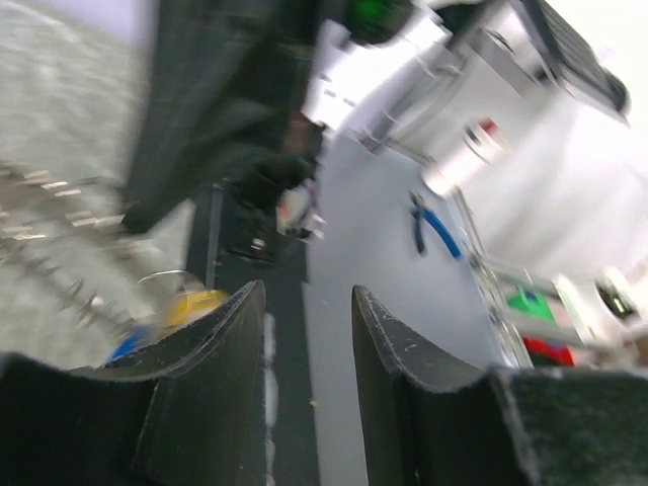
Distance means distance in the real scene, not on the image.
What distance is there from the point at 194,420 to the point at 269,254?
421mm

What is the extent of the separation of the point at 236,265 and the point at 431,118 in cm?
63.8

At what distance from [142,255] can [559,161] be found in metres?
1.086

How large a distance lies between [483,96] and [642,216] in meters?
0.870

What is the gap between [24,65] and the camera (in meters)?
0.463

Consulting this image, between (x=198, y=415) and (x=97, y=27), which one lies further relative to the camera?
(x=97, y=27)

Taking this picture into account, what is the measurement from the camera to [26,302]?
33.0 centimetres

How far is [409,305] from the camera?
599 mm

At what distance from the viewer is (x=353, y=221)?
63.9 centimetres

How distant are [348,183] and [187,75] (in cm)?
56.9

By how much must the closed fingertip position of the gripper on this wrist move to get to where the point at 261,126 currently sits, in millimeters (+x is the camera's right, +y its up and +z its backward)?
(-21, 71, -27)

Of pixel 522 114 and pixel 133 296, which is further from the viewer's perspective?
pixel 522 114

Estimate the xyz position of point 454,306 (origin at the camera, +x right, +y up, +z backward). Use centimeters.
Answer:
(22.0, -10.2, -66.3)

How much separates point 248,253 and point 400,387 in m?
0.427

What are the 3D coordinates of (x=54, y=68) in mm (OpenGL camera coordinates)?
(-331, 219, -483)

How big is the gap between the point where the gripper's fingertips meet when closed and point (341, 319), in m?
0.368

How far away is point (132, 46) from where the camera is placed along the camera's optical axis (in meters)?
0.588

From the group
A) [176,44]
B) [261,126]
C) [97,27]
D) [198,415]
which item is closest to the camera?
[198,415]

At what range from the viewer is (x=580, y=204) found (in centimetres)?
122.8

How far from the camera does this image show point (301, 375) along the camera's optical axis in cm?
42.9

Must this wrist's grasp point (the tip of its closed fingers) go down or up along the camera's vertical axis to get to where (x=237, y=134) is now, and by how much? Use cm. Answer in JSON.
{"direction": "up", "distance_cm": 6.5}

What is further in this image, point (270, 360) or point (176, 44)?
point (270, 360)

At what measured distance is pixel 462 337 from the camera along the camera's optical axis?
24.69 inches

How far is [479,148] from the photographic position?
76.2cm

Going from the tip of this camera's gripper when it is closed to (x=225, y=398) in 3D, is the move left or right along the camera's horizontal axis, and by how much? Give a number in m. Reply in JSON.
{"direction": "left", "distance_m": 0.018}

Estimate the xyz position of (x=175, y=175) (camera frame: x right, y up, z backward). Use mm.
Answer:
(-53, 25, -144)

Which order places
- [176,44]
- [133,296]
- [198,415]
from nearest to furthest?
[198,415], [176,44], [133,296]
